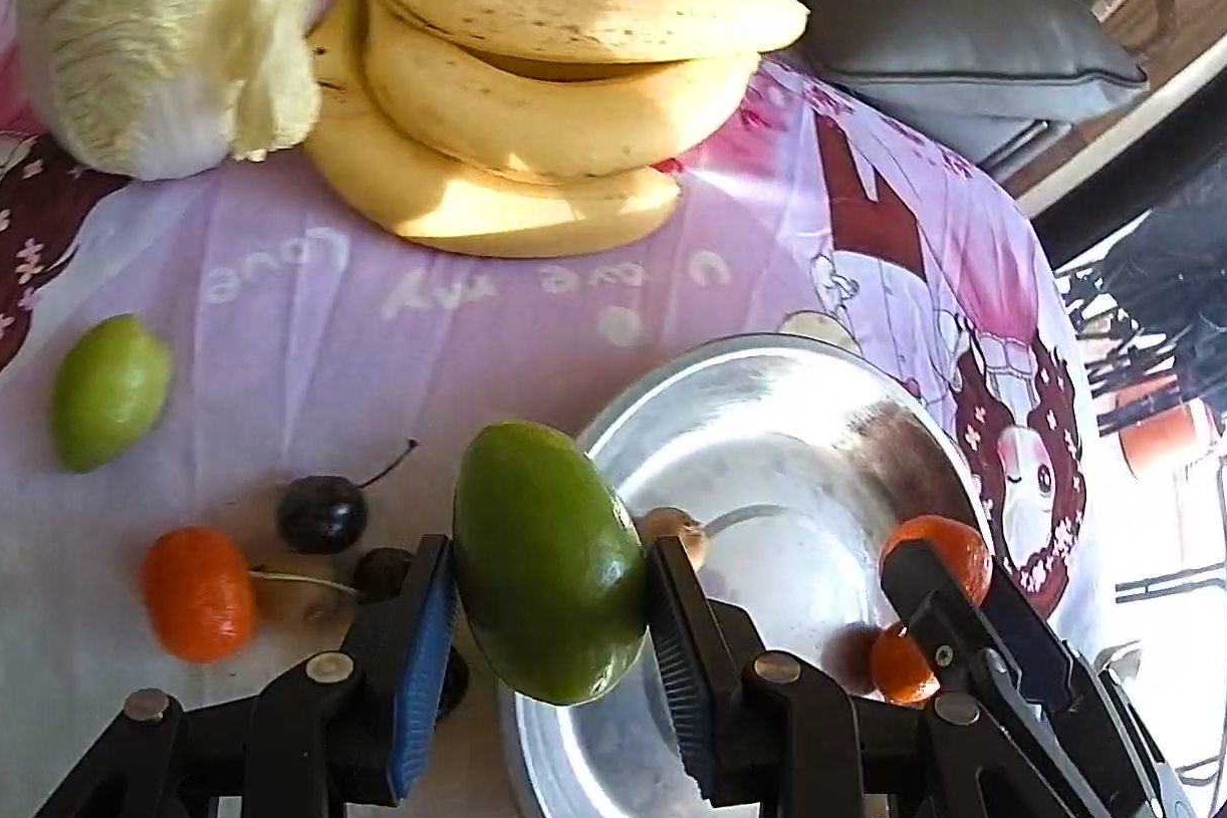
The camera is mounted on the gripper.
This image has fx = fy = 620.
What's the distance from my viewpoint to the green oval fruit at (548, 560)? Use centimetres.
~10.4 centimetres
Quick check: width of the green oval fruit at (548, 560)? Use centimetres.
~3.5 centimetres
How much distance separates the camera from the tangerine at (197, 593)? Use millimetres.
~144 millimetres
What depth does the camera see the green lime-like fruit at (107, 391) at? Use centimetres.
~15.5 centimetres
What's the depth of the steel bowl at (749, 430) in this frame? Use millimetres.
~240 millimetres
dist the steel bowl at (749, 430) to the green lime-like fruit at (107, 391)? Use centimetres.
~23.4 centimetres
